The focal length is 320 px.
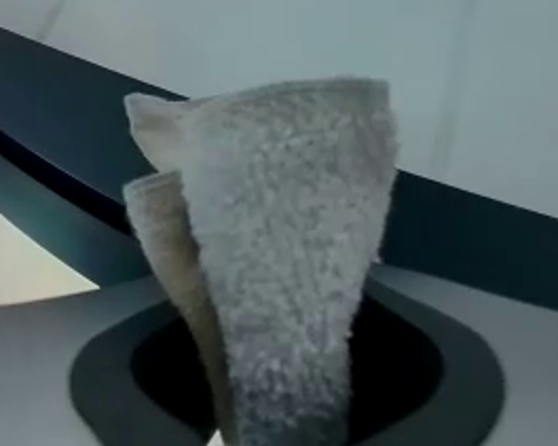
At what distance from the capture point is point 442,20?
18.4 centimetres

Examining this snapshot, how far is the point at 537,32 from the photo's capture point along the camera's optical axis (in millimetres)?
172

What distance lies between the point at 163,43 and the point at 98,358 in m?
0.238

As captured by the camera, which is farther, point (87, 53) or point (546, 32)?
point (87, 53)

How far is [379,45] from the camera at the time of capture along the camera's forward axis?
19.5 centimetres

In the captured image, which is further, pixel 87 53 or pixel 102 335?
pixel 87 53

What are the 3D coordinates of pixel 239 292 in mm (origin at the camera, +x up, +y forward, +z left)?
(-19, 89, 10)

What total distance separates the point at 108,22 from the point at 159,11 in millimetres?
54

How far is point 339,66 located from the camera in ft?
0.658

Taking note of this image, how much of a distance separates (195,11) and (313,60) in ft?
0.363

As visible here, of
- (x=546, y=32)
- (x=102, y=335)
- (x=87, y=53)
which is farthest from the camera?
(x=87, y=53)

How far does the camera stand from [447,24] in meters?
0.184

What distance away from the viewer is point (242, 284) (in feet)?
0.291

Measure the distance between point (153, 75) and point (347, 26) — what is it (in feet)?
0.525

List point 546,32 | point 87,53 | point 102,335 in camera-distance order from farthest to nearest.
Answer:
point 87,53
point 546,32
point 102,335

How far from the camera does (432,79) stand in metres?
0.192

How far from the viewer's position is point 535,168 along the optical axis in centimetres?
18.5

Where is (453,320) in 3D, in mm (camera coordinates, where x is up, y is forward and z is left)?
(-27, 80, -44)

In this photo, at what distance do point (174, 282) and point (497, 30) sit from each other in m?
0.263

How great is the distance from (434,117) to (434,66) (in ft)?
0.126

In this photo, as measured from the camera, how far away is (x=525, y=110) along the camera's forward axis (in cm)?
18.3

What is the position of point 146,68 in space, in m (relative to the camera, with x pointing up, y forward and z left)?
(0.118, 0.228, 0.111)

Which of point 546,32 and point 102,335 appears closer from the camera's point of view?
point 102,335
